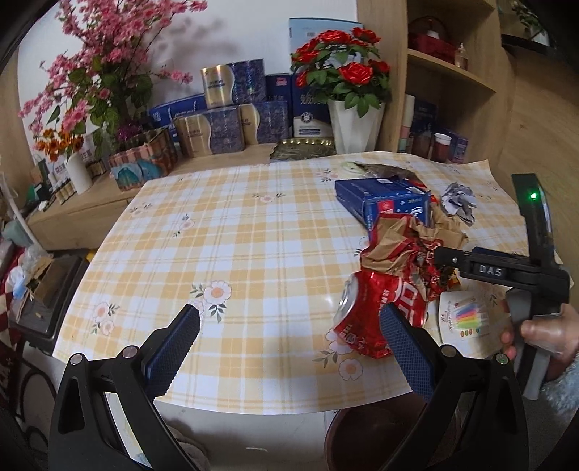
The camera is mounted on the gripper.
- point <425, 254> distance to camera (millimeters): 245
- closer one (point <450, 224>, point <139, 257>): point <450, 224>
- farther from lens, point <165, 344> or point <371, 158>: point <371, 158>
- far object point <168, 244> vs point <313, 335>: point <168, 244>
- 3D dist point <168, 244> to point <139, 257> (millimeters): 62
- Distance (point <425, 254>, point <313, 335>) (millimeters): 172
